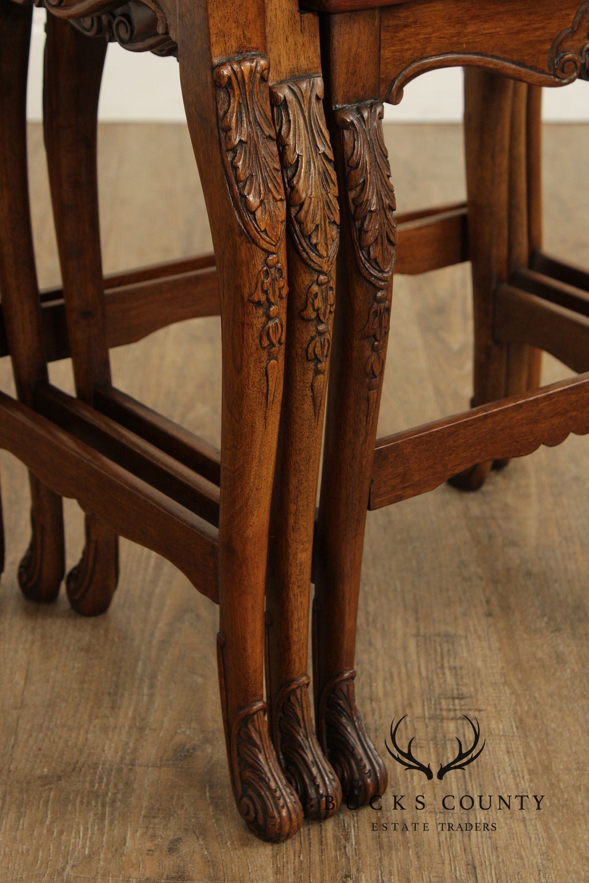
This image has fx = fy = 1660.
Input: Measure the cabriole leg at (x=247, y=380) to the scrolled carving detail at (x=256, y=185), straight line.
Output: 11.0 cm
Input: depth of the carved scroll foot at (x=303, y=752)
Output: 104.1 cm
